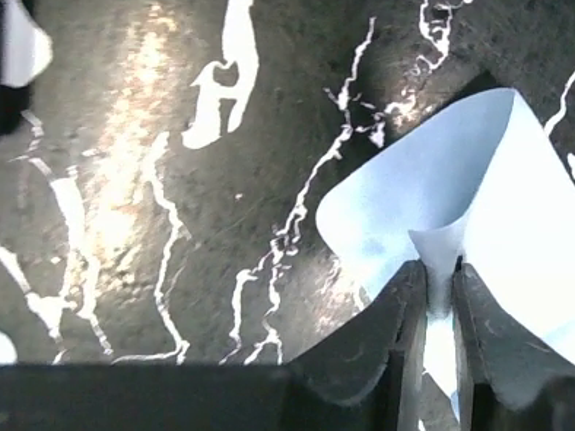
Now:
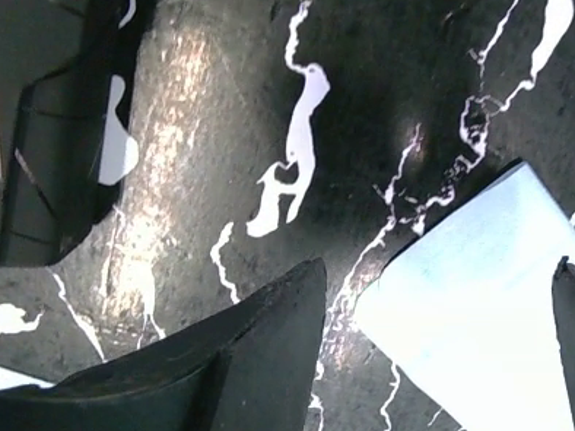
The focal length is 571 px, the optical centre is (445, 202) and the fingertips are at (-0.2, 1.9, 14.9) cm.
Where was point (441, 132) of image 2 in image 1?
[399, 26]
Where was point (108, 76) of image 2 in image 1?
out of view
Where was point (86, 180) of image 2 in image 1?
out of view
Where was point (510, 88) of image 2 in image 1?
out of view
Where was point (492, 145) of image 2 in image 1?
[456, 43]
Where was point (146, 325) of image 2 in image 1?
[72, 251]
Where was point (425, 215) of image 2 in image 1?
[384, 123]
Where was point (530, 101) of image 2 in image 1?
out of view
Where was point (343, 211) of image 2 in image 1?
[292, 118]
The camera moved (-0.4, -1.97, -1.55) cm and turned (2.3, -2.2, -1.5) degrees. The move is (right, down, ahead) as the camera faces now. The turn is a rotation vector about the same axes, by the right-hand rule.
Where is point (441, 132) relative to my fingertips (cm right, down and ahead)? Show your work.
Same point in image 1: (399, 26)
Lens distortion: small
With the camera's turn undone = (399, 26) rotated by (-2.3, 2.2, 1.5) degrees = (426, 50)
Disparity in y = 50 - 132 = -82 px
Pixels from centre = 50 - 202 = -152 px
Depth = (focal length * move down - pixels from centre * move ahead) / disparity = (571 * (-1.97) - (-152) * (-1.55)) / (-82) = (-1124.87 - 235.6) / (-82) = -1360.47 / (-82) = 16.6 cm
Right of the camera = (x - centre x) * depth / focal length = (441 - 445) * 16.6 / 571 = -0.1 cm
Down from the camera = (y - centre y) * depth / focal length = (132 - 202) * 16.6 / 571 = -2.0 cm
From the fingertips = (right, down, depth) - fingertips = (-0.1, -2.0, 16.6) - (-0.2, 1.9, 14.9) = (0.1, -3.9, 1.7) cm
Would the fingertips close on that exact spot? no
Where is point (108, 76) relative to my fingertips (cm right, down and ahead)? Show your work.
Same point in image 1: out of view, so can't triangulate
Depth ≈ 14.3 cm
Right of the camera = (x - centre x) * depth / focal length = (108 - 445) * 14.3 / 571 = -8.4 cm
Down from the camera = (y - centre y) * depth / focal length = (76 - 202) * 14.3 / 571 = -3.2 cm
From the fingertips = (right, down, depth) - fingertips = (-8.4, -3.2, 14.3) - (-0.2, 1.9, 14.9) = (-8.2, -5.1, -0.6) cm
Would the fingertips close on that exact spot? no
